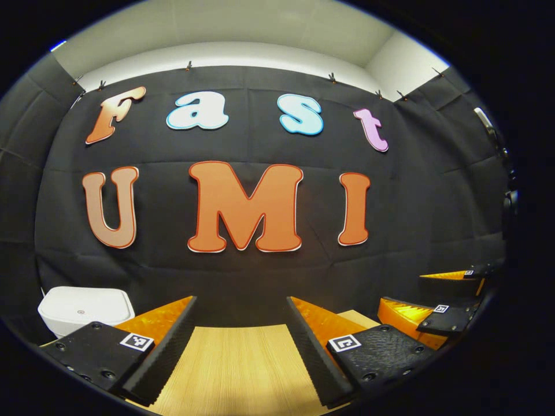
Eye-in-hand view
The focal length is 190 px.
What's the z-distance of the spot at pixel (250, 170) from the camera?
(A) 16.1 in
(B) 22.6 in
B

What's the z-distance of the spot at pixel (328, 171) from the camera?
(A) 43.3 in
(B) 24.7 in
B

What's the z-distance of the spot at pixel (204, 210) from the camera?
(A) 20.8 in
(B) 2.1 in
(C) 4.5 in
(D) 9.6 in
A

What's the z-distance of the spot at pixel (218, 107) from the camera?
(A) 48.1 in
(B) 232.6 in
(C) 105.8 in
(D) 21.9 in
D

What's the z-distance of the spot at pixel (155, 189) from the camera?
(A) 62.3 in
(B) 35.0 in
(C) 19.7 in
C

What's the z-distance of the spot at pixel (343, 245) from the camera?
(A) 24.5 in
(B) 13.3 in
A

